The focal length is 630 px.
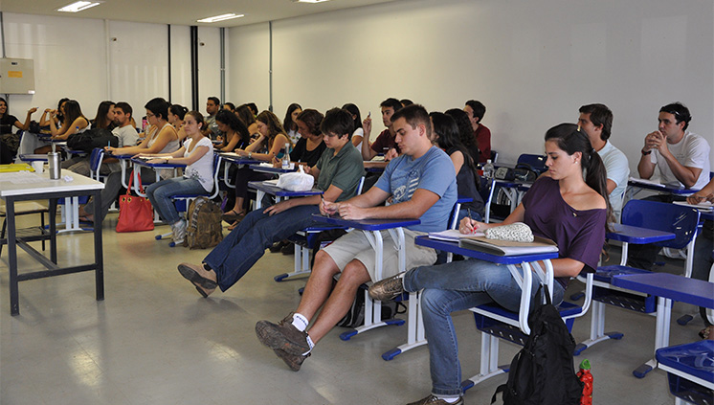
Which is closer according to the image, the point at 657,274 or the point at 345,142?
the point at 657,274

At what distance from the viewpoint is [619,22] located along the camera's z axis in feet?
20.2

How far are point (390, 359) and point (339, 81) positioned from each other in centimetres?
726

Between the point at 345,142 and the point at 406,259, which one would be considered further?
the point at 345,142

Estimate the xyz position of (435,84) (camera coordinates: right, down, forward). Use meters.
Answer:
(1.03, -1.53, 8.22)

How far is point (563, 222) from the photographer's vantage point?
104 inches

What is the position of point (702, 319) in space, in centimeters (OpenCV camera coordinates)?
(207, 70, 377)

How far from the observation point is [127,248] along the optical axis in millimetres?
5594

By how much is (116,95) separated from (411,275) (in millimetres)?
10558

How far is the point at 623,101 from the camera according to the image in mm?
6199

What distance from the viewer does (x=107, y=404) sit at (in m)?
2.68

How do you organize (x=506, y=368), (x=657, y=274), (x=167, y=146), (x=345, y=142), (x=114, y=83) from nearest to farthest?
1. (x=657, y=274)
2. (x=506, y=368)
3. (x=345, y=142)
4. (x=167, y=146)
5. (x=114, y=83)

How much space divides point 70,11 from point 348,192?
8.65 m

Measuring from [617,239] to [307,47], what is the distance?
8.30 metres

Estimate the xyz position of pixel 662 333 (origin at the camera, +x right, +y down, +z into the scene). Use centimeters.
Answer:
(133, 57, 275)

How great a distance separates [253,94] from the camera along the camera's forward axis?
39.7 ft

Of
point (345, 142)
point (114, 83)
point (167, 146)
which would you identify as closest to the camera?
point (345, 142)

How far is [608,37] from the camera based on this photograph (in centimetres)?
629

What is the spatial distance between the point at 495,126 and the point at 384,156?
168 centimetres

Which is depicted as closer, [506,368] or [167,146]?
[506,368]

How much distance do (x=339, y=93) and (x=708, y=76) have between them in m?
5.56

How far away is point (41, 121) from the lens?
10586mm

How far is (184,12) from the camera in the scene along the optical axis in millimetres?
10383
